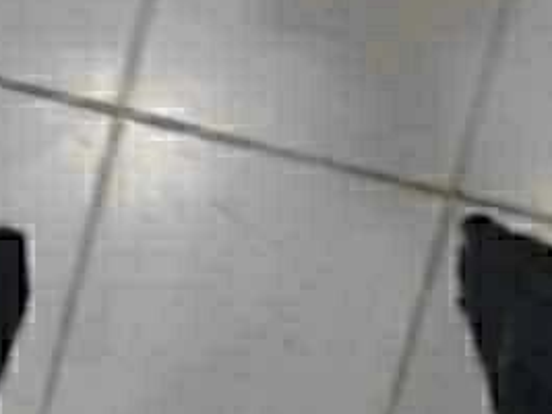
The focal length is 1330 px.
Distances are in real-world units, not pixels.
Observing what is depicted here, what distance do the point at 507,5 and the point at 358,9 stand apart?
4.58 inches

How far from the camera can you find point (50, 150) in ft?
3.416

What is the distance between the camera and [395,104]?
1.046 metres

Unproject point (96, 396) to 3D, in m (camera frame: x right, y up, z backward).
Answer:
(-0.140, -0.148, -1.059)

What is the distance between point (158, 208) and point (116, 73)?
109mm

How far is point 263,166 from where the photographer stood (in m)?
1.047

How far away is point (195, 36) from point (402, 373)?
1.019 feet

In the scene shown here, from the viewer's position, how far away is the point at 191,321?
3.467 feet

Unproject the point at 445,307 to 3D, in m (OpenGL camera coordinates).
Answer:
(0.134, -0.079, -1.064)

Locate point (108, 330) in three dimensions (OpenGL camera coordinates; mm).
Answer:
(-130, -96, -1055)

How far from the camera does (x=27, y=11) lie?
1028 millimetres

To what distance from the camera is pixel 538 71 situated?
41.26 inches

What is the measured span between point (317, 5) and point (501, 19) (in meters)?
0.144

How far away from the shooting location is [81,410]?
1060 millimetres

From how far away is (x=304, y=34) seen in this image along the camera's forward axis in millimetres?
1038

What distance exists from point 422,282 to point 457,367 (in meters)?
0.074

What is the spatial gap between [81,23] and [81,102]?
0.060m

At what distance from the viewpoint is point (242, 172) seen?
1047 mm
